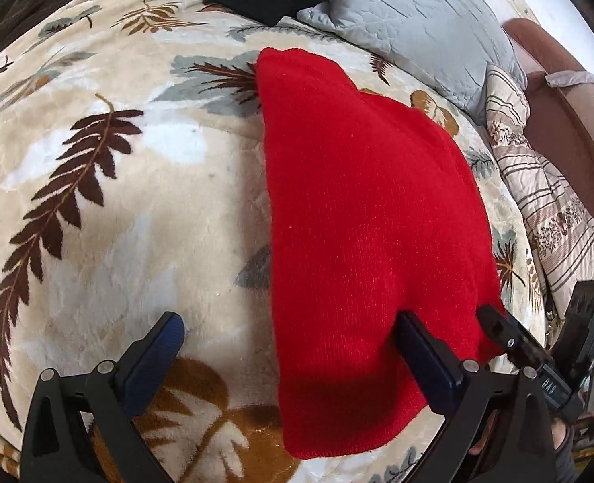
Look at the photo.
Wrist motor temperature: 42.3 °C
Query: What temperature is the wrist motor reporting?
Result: The wrist motor is reporting 42.3 °C.
Query: how far away is the surface at (278, 161) from the camera in this shot
Result: It's roughly 117 millimeters from the lens.
Query: Give me the depth of the leaf-patterned bed blanket near (119, 220).
Result: 107 millimeters or so.
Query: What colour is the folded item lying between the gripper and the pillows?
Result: Bright red
Query: Which of these is closer to the viewer: the folded red knit garment near (365, 220) or the surface at (461, 70)?
Result: The folded red knit garment near (365, 220) is closer to the camera.
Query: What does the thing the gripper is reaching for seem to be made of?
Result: It seems to be made of soft knitted fabric.
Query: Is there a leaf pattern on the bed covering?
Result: Yes, there is
